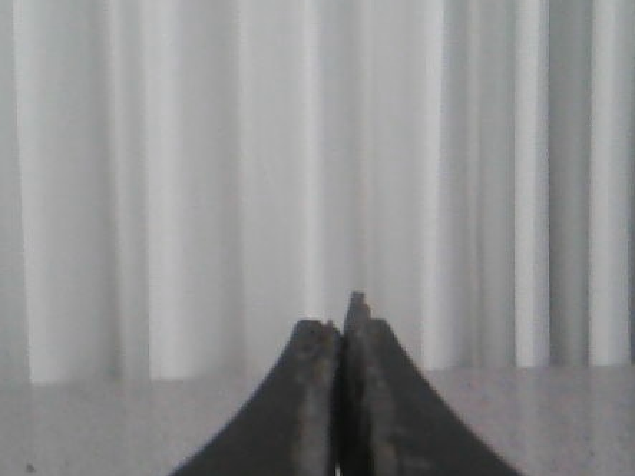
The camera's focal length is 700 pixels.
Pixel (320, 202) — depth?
The depth is 77.2 centimeters.
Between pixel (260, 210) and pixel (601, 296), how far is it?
It's about 40.1 centimeters.
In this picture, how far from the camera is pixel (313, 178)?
Around 76.8 centimeters.
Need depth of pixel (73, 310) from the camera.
About 79.2 centimeters.
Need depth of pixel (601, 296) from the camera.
79.9 centimeters from the camera.
